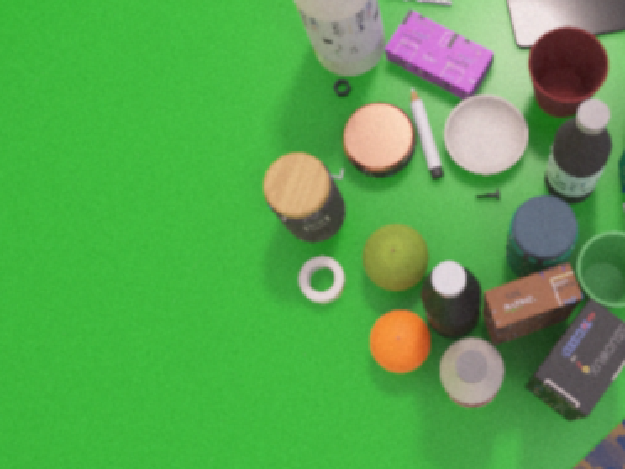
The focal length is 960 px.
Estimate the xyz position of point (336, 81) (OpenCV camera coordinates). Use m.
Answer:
(0.029, -0.184, 1.149)

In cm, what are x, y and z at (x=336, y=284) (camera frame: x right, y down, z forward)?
(2.8, 5.6, 108.7)

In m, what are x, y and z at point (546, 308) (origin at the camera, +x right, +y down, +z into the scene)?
(0.223, 0.071, 0.900)

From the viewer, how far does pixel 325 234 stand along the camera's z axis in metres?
1.090

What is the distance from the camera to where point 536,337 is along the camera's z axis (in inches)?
41.61

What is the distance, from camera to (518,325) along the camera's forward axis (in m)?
0.938

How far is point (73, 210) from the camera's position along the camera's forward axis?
117.7 centimetres

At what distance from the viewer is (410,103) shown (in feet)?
3.697

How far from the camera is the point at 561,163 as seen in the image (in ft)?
3.141

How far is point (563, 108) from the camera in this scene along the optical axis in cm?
105.0

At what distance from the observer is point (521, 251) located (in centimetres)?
95.5

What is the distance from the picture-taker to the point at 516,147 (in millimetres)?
1095
